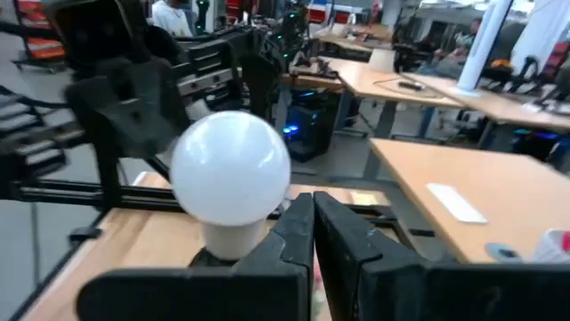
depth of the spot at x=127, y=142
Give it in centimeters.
19.9

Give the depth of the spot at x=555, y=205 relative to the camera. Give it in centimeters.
83.7

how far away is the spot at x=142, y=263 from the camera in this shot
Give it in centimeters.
56.0

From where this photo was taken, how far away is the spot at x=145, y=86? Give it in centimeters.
19.1

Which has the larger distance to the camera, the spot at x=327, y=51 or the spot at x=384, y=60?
spot at x=327, y=51

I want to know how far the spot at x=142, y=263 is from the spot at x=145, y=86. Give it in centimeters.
48.3

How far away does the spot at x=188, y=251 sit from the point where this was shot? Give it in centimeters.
60.1

